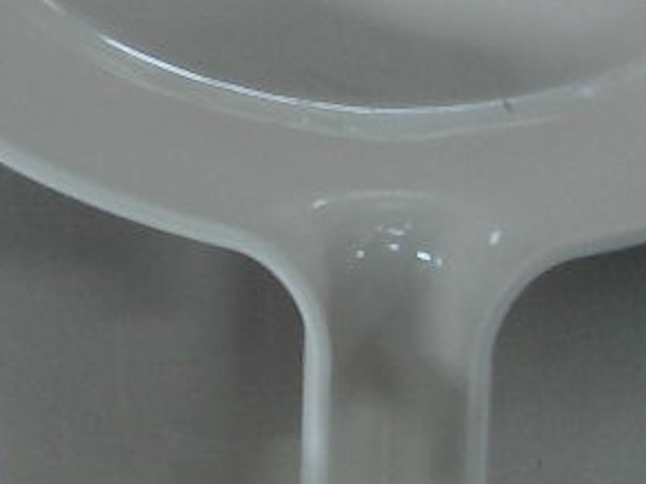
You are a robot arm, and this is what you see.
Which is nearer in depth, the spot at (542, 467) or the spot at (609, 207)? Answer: The spot at (609, 207).
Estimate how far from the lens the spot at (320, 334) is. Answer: 166 millimeters.
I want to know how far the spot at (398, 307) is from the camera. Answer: 173 millimeters.
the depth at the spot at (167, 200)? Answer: 162 millimeters.
